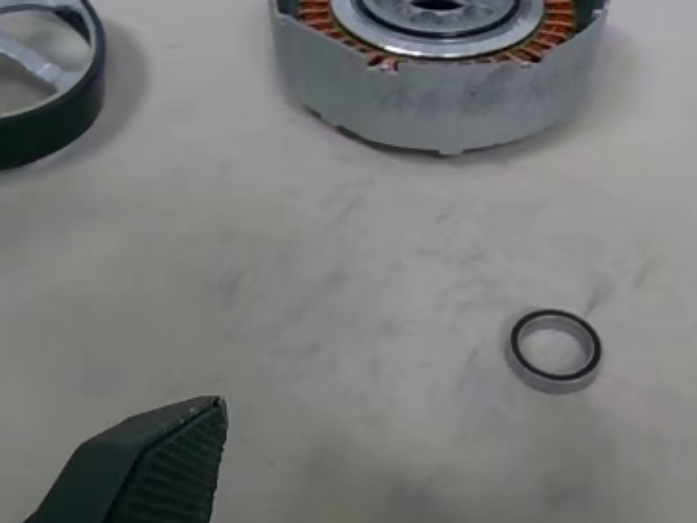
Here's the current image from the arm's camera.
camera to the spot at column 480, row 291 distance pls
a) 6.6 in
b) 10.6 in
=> a
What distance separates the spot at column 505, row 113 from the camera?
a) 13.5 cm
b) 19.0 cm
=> b
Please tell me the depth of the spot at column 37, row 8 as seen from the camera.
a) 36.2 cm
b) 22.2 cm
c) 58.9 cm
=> b
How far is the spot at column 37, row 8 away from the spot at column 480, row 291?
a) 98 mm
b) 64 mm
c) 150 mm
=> c
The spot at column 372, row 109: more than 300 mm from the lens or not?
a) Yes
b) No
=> b
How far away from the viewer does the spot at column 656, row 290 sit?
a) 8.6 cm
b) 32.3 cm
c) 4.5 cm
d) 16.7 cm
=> d
